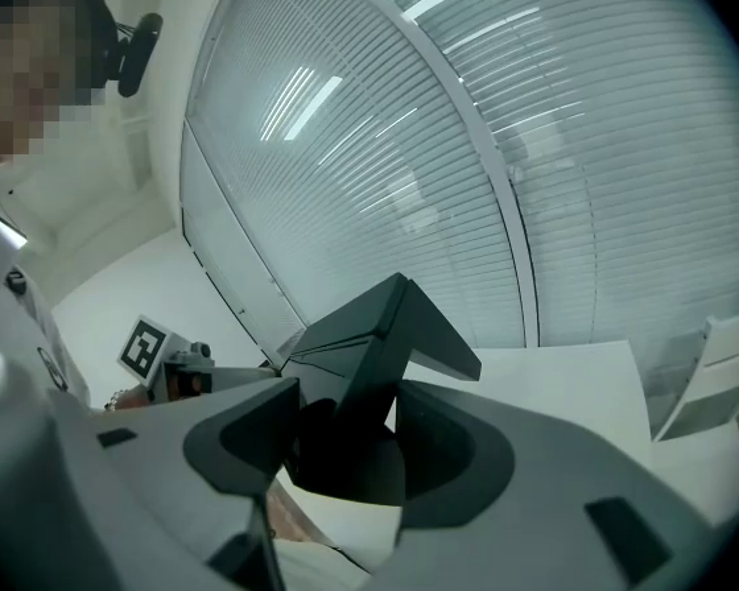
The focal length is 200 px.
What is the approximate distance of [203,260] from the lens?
202.8 centimetres

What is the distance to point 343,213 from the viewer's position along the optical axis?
0.58 m

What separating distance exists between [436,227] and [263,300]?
4.368ft

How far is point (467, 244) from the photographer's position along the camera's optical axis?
0.46 metres

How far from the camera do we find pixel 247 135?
22.24 inches

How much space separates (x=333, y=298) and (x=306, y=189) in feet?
1.53

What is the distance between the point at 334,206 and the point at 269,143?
0.35m

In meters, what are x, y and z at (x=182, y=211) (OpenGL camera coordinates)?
(-2.131, 0.954, -1.623)

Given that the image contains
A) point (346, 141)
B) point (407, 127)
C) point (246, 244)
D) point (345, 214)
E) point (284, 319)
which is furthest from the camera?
point (284, 319)

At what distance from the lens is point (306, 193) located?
60.7 cm

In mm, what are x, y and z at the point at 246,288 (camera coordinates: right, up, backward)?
(-1017, 54, -1471)

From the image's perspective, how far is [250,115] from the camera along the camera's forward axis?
50.1 cm

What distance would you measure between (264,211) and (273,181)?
0.593ft

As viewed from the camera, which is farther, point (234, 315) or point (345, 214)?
point (234, 315)

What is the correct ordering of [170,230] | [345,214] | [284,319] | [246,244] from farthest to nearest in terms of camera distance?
[170,230] > [284,319] > [246,244] > [345,214]

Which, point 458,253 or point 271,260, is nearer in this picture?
point 458,253

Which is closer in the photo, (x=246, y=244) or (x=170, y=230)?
(x=246, y=244)

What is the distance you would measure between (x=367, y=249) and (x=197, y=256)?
2885 millimetres

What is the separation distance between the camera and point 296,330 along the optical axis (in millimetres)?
1316

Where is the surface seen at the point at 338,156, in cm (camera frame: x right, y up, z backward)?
(-8.0, 38.4, -47.4)

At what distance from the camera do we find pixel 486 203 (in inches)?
14.93

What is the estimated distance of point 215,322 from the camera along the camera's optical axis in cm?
239.3

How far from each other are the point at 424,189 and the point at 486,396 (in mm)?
518
